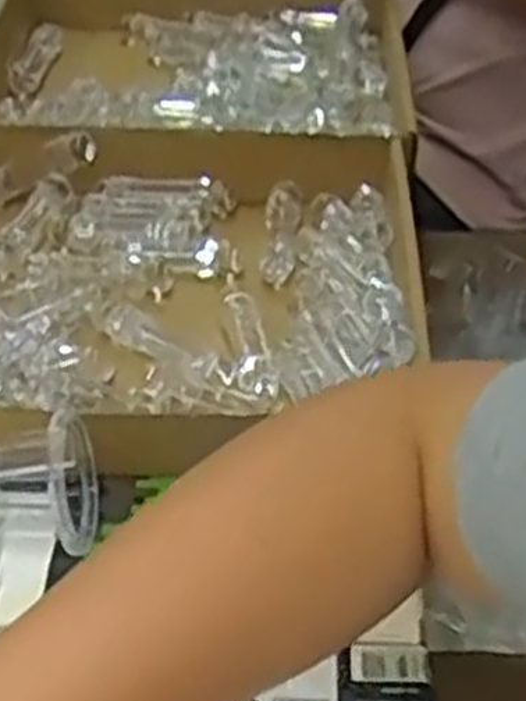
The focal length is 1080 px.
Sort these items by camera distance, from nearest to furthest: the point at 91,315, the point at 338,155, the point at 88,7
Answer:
the point at 91,315
the point at 338,155
the point at 88,7

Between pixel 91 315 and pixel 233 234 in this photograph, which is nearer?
pixel 91 315

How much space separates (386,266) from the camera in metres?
0.68

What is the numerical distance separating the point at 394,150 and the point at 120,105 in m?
0.21

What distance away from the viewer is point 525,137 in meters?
1.00

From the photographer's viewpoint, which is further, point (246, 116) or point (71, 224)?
point (246, 116)

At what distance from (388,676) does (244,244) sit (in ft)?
1.22

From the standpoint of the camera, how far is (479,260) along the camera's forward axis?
89.1cm

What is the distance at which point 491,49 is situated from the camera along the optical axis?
99.4 centimetres

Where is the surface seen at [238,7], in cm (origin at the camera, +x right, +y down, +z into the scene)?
(-2.0, -29.4, 97.2)

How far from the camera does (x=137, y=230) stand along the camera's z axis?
0.72 metres

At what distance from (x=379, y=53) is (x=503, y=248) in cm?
19.9

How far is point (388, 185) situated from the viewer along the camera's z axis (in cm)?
73.4

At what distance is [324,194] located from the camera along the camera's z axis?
749 millimetres

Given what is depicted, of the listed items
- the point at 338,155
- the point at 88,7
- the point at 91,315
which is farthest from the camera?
the point at 88,7

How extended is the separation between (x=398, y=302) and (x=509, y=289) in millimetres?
294

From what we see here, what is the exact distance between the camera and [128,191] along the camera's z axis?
762 millimetres

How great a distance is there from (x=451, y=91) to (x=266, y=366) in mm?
480

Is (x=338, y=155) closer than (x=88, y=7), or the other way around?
(x=338, y=155)

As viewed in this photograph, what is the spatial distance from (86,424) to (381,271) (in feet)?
0.75

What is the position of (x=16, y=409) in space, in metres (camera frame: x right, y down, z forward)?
(-0.124, 0.031, 0.550)

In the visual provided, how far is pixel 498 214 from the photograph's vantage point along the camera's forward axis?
102.7cm

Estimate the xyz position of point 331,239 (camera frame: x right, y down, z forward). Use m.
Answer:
(0.045, -0.071, 0.711)
